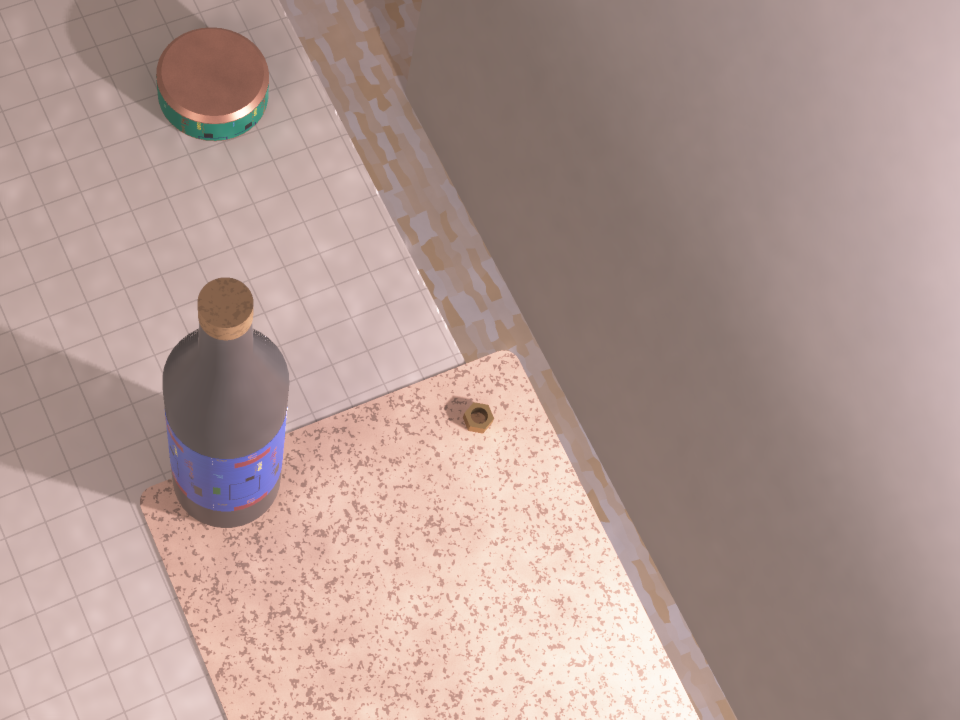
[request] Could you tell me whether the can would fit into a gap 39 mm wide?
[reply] No
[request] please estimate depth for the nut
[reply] Approximately 1196 mm.
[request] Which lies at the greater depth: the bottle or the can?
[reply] The can lies farther out.
